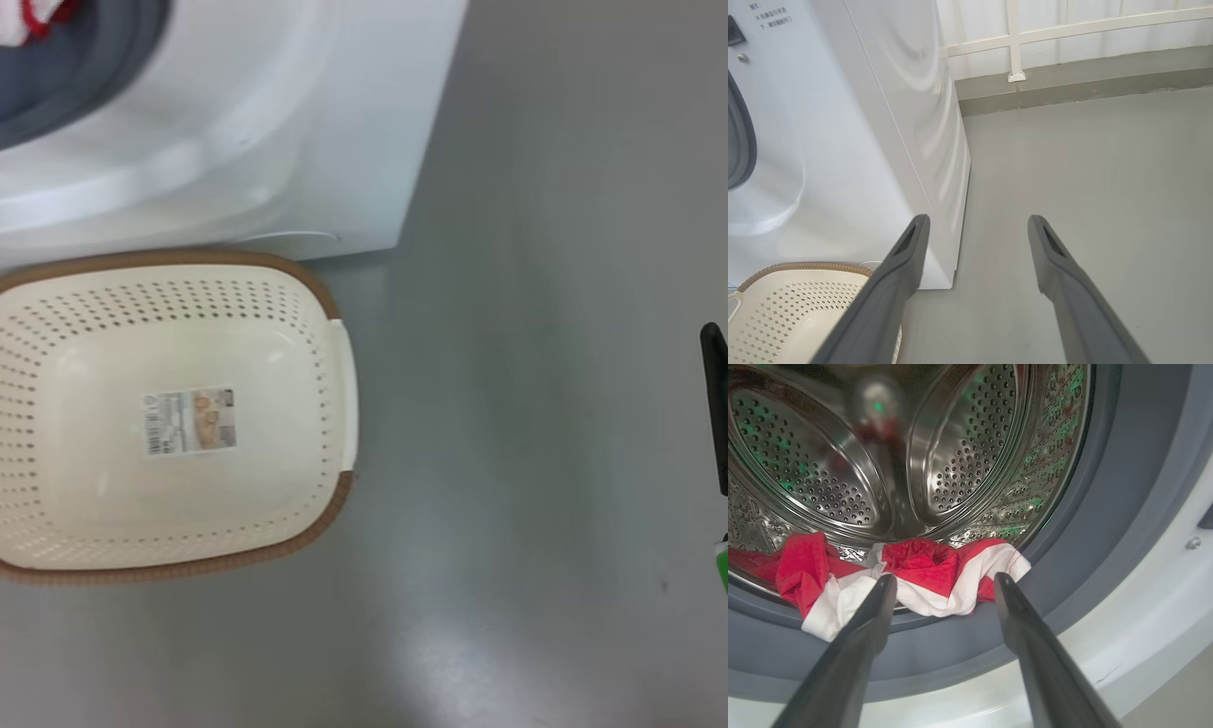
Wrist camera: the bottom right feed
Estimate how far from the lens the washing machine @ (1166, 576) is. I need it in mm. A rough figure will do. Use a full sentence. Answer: The picture puts the washing machine @ (1166, 576) at a depth of 165 millimeters.
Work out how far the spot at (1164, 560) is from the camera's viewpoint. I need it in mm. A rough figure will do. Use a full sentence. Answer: The estimated depth of the spot at (1164, 560) from the camera is 156 millimeters.
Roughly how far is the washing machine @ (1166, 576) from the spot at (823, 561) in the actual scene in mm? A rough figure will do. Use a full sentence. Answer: The direct distance between the washing machine @ (1166, 576) and the spot at (823, 561) works out to 234 millimeters.
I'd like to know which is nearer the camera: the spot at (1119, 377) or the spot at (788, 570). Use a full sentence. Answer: Weighing the spot at (1119, 377) against the spot at (788, 570) for camera distance, the nearer is the spot at (1119, 377).
